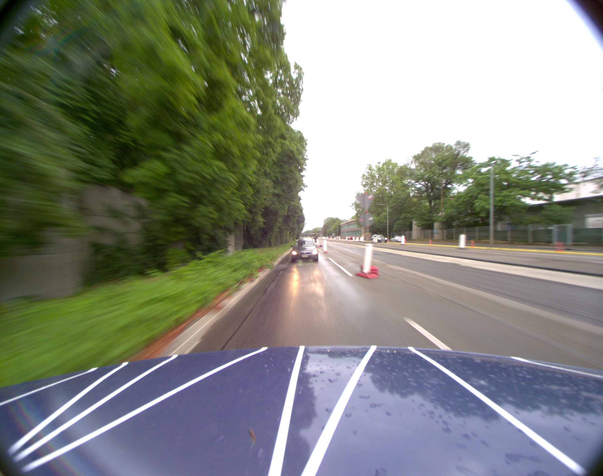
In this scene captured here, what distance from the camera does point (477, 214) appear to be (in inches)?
1312

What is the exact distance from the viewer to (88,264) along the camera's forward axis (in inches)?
352

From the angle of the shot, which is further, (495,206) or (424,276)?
(495,206)

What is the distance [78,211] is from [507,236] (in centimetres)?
4128

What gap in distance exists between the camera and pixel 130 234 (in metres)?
10.5

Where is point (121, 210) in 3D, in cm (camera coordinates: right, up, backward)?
(-888, 146, -1035)

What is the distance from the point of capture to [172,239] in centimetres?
908

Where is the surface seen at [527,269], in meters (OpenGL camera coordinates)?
(9.44, -1.21, -8.89)

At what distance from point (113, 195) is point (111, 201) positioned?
0.33m

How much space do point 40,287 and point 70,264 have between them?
2.94 feet

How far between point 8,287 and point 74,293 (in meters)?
1.33

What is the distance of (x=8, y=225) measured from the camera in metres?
3.90

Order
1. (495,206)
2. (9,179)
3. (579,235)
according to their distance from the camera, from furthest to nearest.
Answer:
(495,206) → (579,235) → (9,179)

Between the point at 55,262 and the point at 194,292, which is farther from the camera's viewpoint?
the point at 55,262

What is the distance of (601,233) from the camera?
63.2 feet

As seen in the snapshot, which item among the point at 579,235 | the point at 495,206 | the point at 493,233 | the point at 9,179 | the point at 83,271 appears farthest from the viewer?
the point at 495,206

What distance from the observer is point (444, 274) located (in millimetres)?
8924

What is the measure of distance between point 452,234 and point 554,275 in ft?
125

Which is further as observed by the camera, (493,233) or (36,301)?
(493,233)

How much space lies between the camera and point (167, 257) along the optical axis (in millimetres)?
9233

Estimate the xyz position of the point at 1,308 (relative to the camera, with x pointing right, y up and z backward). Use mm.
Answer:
(-8378, -1886, -5891)

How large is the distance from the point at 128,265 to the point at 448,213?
1672 inches

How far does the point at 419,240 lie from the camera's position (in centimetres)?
4960
